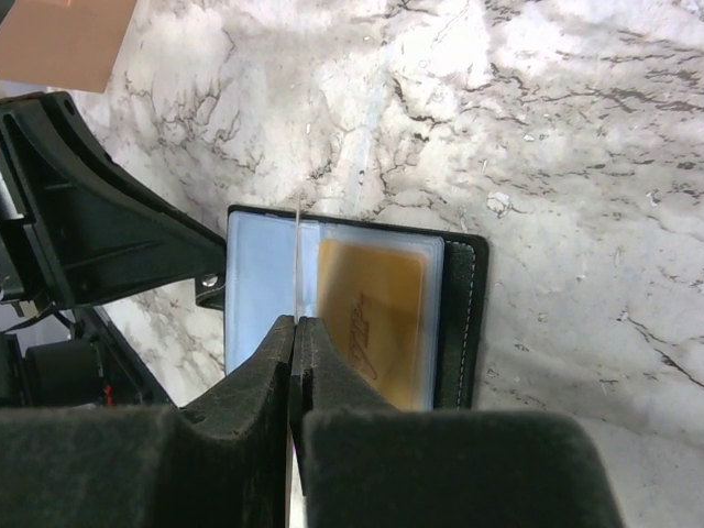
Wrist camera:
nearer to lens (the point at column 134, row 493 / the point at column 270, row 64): The point at column 134, row 493.
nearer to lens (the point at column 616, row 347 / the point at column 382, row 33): The point at column 616, row 347.
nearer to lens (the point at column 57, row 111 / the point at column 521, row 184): The point at column 521, row 184.
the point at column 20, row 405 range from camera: 14.2 inches.
